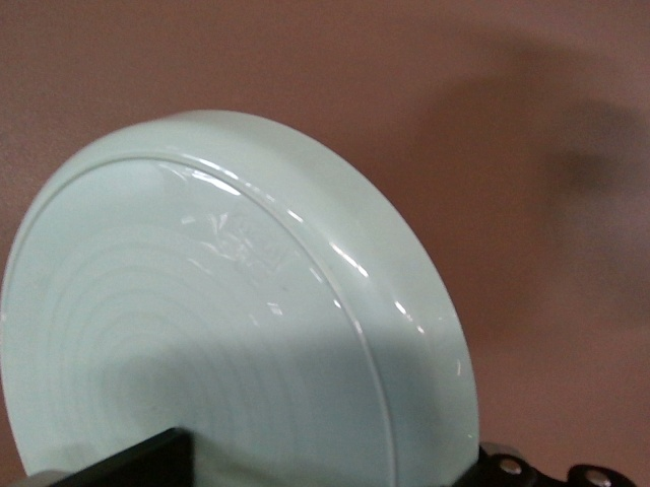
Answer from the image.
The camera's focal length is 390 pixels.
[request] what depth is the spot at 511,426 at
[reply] 272 mm.
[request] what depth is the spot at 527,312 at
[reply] 288 mm.
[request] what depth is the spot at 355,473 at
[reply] 103 mm.
